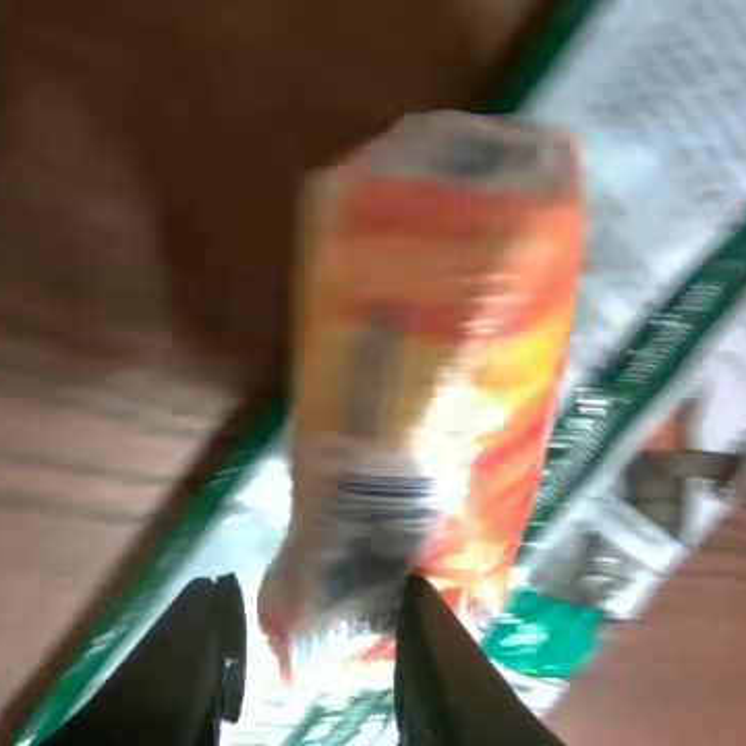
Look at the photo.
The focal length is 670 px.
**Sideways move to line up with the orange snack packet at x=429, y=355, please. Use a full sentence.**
The TCP must translate sideways to align with the orange snack packet at x=429, y=355, by 0.6 inches to the right.

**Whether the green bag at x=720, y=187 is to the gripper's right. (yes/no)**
Yes.

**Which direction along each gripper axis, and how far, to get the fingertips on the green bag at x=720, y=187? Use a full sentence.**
Using the gripper's own axes, the move from the fingertips to the green bag at x=720, y=187 is 3.2 inches to the right, 2.0 inches up and 2.4 inches forward.

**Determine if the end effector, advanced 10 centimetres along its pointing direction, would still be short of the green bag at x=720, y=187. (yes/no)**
No.

